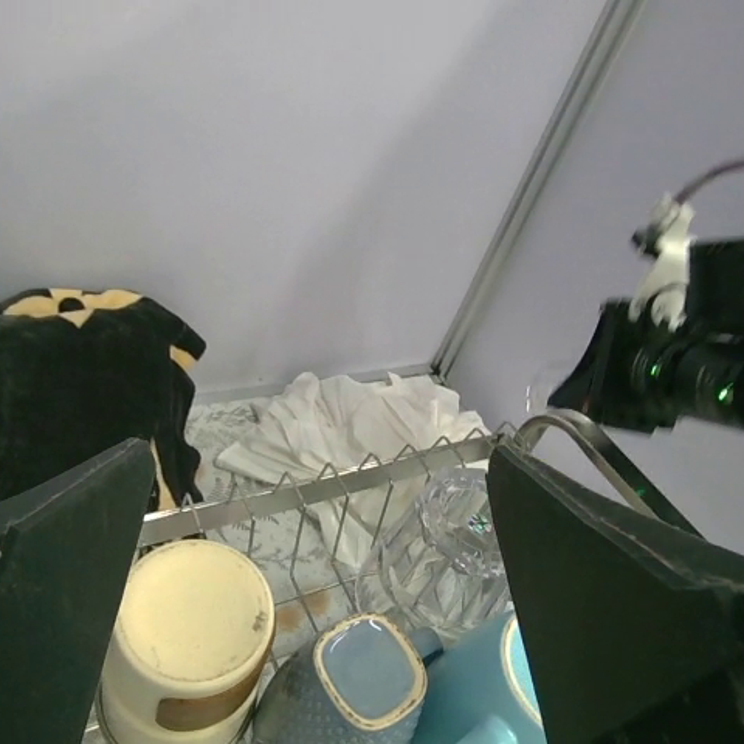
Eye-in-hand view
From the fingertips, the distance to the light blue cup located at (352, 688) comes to 0.127m.
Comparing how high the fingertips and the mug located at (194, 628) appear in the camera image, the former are higher.
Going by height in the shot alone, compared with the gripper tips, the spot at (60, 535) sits lower.
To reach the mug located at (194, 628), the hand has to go left.
